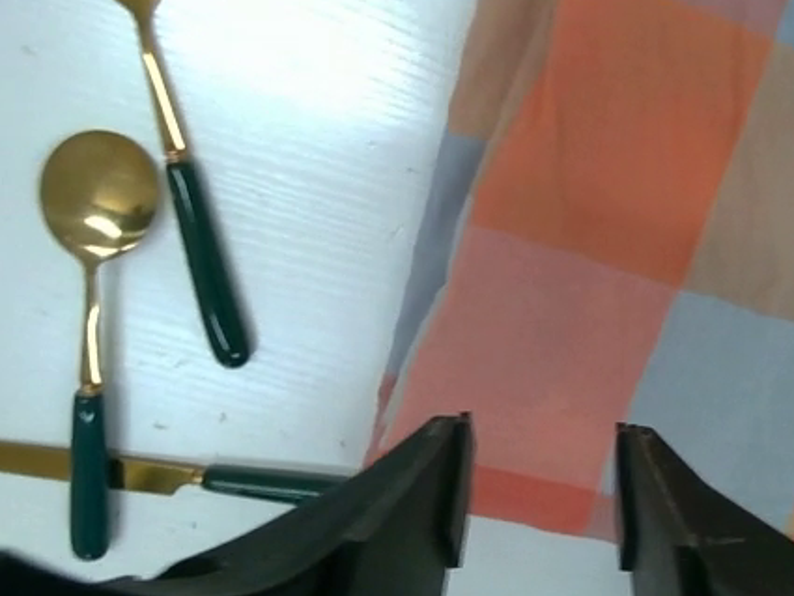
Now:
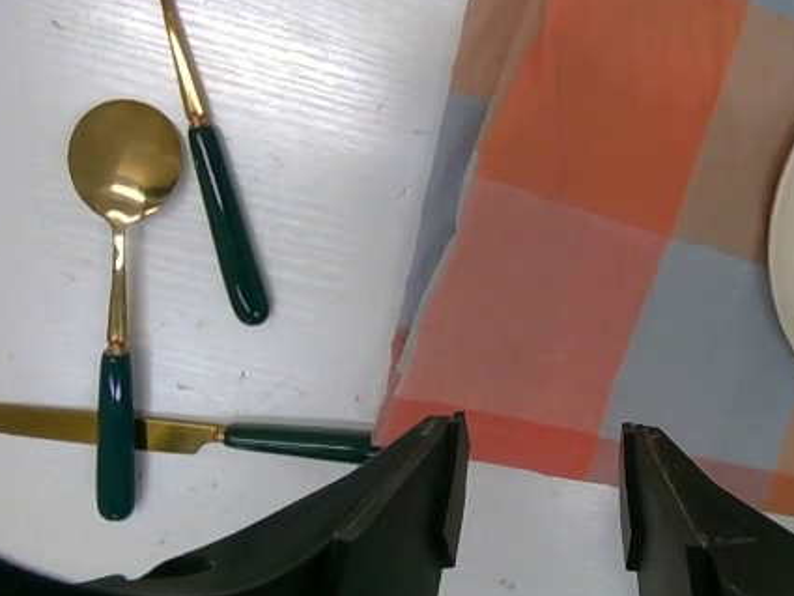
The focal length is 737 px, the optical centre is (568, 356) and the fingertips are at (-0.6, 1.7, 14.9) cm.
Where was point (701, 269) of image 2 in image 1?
[713, 323]
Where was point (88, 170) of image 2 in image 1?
[61, 204]
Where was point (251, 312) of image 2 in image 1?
[231, 353]
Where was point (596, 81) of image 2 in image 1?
[603, 123]
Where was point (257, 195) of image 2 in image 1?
[239, 232]
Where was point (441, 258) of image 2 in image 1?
[432, 306]
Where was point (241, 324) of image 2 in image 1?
[222, 364]
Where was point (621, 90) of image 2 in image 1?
[630, 134]
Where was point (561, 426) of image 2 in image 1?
[558, 481]
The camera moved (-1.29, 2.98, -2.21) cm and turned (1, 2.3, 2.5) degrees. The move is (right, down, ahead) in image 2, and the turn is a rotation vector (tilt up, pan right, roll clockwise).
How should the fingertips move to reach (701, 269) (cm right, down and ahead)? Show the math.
In image 1: (713, 323)
Lens distortion: small
With the camera's turn undone = (713, 323) rotated by (-1, -2.3, -2.5) degrees = (681, 330)
Shift in y = 330 - 269 = 61 px
Pixels from centre = 330 - 356 = -26 px
Depth = (focal length * move down - pixels from centre * move ahead) / shift = (737 * 2.98 - (-26) * (-2.21)) / 61 = (2196.26 - 57.46) / 61 = 2138.8 / 61 = 35.1 cm
Right of the camera = (x - centre x) * depth / focal length = (701 - 568) * 35.1 / 737 = 6.3 cm
Down from the camera = (y - centre y) * depth / focal length = (269 - 356) * 35.1 / 737 = -4.1 cm
Offset = (right, down, depth) - fingertips = (6.3, -4.1, 35.1) - (-0.6, 1.7, 14.9) = (6.9, -5.8, 20.2) cm
Between the fingers? no
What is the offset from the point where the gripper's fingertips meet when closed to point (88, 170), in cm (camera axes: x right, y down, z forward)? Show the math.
In image 1: (61, 204)
Lens distortion: small
With the camera's turn undone = (61, 204) rotated by (-1, -2.3, -2.5) degrees = (12, 237)
Shift in x = 12 - 88 = -76 px
Pixels from centre = 12 - 568 = -556 px
Depth = (focal length * move right - pixels from centre * move ahead) / shift = (737 * (-1.29) - (-556) * (-2.21)) / (-76) = (-950.73 - 1228.76) / (-76) = -2179.49 / (-76) = 28.7 cm
Right of the camera: about -18.9 cm
Down from the camera: about -7.3 cm
Offset = (right, down, depth) - fingertips = (-18.9, -7.3, 28.7) - (-0.6, 1.7, 14.9) = (-18.3, -9.0, 13.8) cm
Between the fingers? no
